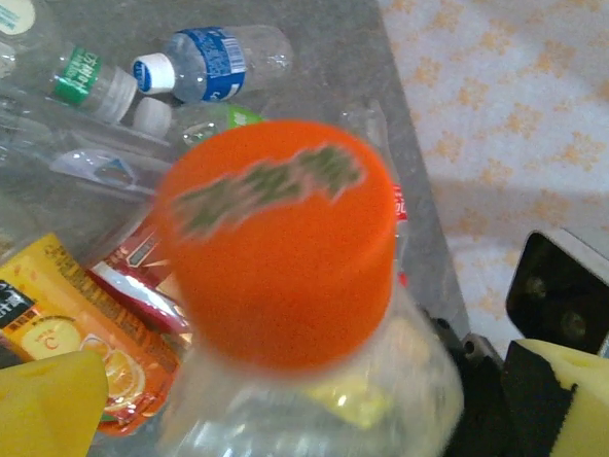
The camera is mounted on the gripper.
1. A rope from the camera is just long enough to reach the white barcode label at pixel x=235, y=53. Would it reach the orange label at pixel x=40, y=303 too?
Yes.
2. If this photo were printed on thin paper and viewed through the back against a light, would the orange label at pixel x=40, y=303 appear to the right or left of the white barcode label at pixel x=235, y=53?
Right.
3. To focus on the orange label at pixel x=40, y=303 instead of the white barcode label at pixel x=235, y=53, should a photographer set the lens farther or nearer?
Nearer.
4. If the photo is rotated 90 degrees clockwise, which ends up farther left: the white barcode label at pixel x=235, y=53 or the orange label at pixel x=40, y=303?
The orange label.
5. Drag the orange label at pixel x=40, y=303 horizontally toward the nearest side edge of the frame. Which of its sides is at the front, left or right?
Left.
